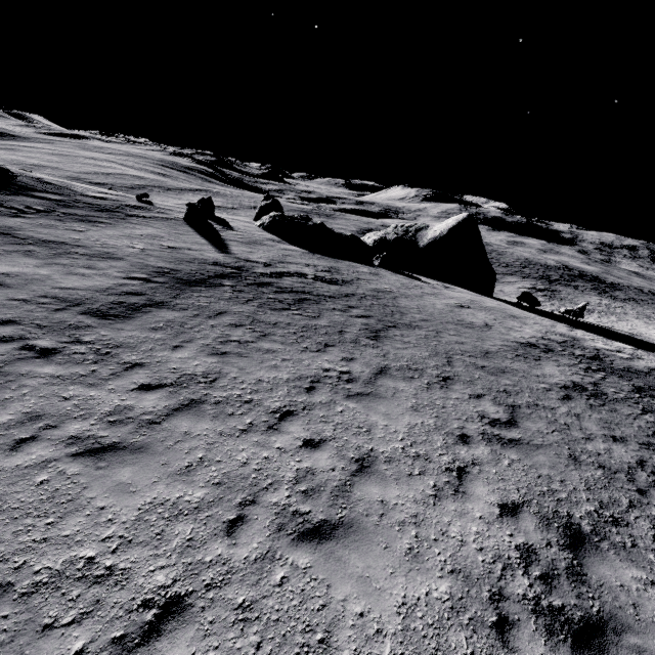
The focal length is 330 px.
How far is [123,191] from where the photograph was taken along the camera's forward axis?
203 ft

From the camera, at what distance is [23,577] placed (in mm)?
4094

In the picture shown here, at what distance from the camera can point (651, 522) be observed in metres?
6.91

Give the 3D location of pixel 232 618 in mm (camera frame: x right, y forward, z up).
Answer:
(-1191, 4121, -3664)

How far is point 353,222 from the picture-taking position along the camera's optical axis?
3031 inches

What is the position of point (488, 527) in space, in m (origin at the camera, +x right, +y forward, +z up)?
(2.97, 6.04, -3.69)

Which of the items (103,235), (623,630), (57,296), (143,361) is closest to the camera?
(623,630)

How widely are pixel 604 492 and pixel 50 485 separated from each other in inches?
434

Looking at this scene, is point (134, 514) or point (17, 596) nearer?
point (17, 596)

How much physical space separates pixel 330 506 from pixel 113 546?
10.8 ft

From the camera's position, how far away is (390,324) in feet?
46.7

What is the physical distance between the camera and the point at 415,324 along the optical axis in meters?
14.8

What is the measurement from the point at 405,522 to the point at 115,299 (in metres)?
11.4

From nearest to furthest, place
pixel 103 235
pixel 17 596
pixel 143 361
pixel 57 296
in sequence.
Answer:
1. pixel 17 596
2. pixel 143 361
3. pixel 57 296
4. pixel 103 235

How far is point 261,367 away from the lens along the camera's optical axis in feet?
30.9

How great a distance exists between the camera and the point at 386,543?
539cm

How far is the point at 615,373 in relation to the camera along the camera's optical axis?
47.1 feet

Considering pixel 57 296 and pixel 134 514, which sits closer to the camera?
pixel 134 514

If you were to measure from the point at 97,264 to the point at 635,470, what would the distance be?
19.5m

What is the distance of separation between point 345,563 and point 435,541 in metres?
1.68

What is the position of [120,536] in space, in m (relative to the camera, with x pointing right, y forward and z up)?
(-2.99, 4.73, -3.02)

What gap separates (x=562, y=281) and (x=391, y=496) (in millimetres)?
73283
